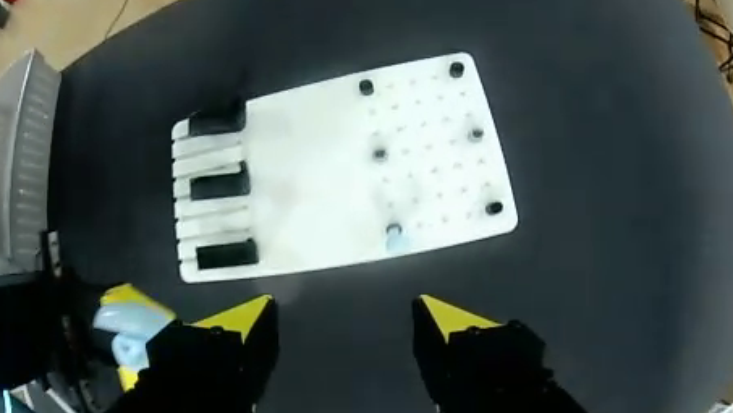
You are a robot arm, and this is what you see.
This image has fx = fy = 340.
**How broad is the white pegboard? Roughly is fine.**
155 mm

